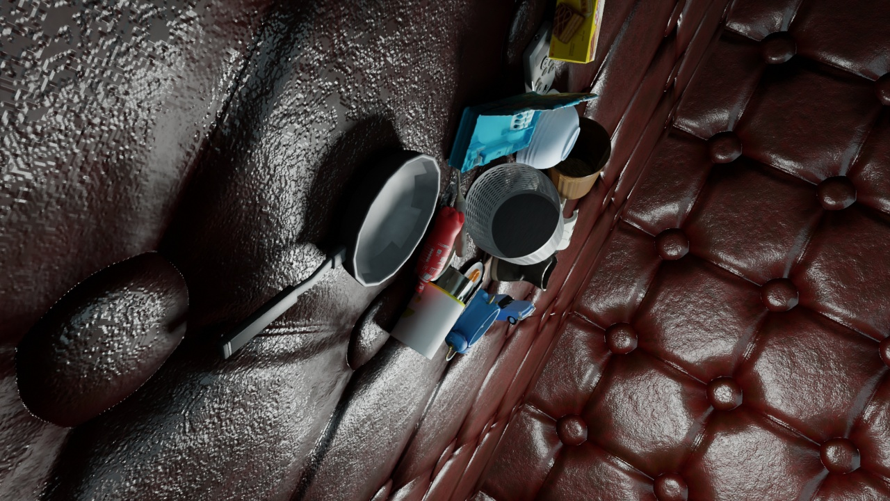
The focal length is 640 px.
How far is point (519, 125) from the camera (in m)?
0.909
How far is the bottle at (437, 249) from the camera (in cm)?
98.7
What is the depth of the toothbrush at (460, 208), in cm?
100.4
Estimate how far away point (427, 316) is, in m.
1.003
